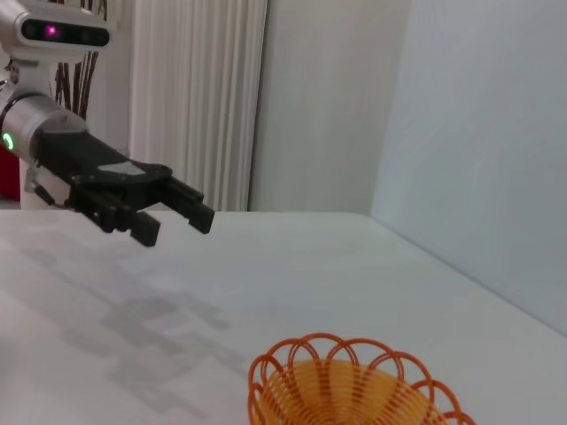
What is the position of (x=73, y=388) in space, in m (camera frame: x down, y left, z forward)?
(0.118, 0.146, 0.366)

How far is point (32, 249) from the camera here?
59.0 cm

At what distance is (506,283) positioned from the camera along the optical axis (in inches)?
23.87

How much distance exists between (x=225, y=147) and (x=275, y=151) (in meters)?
0.207

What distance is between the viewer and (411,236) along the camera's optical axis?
0.773 metres

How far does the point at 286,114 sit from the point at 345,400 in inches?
55.25

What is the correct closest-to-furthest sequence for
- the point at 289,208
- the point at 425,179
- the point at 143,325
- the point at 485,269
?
1. the point at 143,325
2. the point at 485,269
3. the point at 425,179
4. the point at 289,208

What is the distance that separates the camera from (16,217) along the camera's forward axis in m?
0.684

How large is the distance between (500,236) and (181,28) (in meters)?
1.381

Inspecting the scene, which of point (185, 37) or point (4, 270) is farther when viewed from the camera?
point (185, 37)

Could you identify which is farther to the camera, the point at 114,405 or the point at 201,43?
the point at 201,43

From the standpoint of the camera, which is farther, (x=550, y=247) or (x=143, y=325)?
(x=550, y=247)

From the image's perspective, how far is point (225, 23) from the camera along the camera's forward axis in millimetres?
1741

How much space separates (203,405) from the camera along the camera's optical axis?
36.3cm

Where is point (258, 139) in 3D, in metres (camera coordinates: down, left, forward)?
(-0.269, 0.112, 1.939)

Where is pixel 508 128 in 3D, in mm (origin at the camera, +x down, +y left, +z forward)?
(-96, -248, 613)

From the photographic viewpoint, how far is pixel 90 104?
8.084 ft

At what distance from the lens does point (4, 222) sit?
66.1cm

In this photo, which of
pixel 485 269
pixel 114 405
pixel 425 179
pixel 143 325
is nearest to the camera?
pixel 114 405

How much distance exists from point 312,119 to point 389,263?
908mm

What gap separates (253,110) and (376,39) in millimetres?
732

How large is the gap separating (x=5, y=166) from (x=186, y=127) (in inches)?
60.62

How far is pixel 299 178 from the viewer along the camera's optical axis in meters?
1.611
